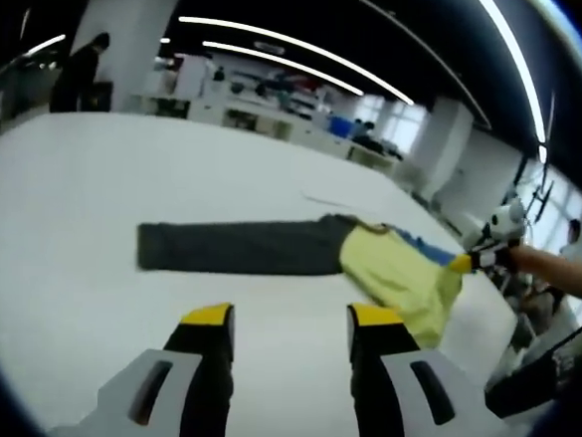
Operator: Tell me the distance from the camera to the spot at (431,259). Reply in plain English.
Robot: Judging by eye, the spot at (431,259) is 479 mm from the camera.
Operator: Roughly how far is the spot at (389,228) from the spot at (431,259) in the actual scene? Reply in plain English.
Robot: From the spot at (389,228) to the spot at (431,259) it is 156 mm.
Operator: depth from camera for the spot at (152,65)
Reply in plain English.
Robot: The distance between the camera and the spot at (152,65) comes out to 1821 mm.
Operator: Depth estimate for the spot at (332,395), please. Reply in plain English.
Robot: In this image, the depth of the spot at (332,395) is roughly 157 mm.
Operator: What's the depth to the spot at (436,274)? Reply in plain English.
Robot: The depth at the spot at (436,274) is 416 mm.
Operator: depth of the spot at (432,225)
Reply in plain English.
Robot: From the lens, the spot at (432,225) is about 759 mm away.
